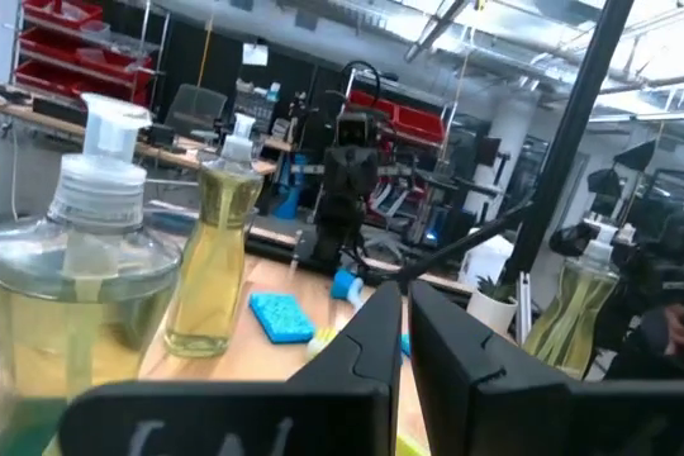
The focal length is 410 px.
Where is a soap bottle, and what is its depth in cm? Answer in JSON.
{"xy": [204, 312], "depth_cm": 40.6}
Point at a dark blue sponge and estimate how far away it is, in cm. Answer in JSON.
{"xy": [283, 318], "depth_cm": 52.5}
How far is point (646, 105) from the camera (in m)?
4.953
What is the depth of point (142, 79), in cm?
434.7
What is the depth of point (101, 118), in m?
0.133
